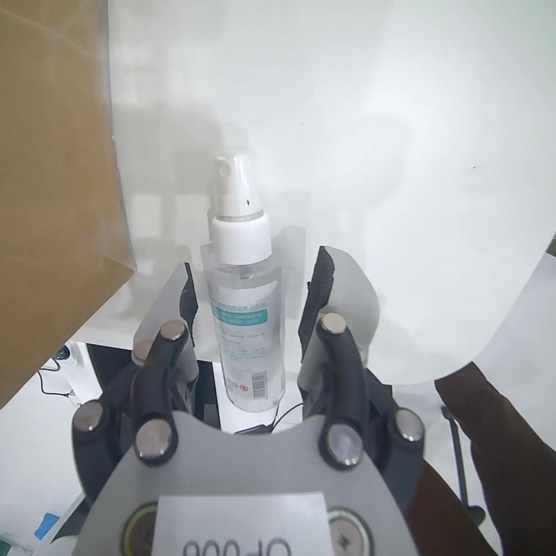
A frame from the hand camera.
<question>With only the camera's flash as light, would the white label at 276,524 receive less flash light than the small white bottle at 244,277?</question>
<answer>no</answer>
<question>If the gripper always grabs whichever remaining object is closest to the camera, would it grab the small white bottle at 244,277 earlier than the white label at 276,524?</question>
<answer>no</answer>
<question>If this image were displayed normally, would the part of the brown cardboard box at 7,300 show up on the left or right half?</question>
<answer>left</answer>
<question>If rows were numbered upward starting from the bottom edge, which of the small white bottle at 244,277 or the white label at 276,524 would be in a lower-numbered row?</question>
<answer>the white label</answer>
<question>If you crop this photo a little at a time from the top edge, which of the small white bottle at 244,277 or the white label at 276,524 gets cut off first?</question>
<answer>the small white bottle</answer>
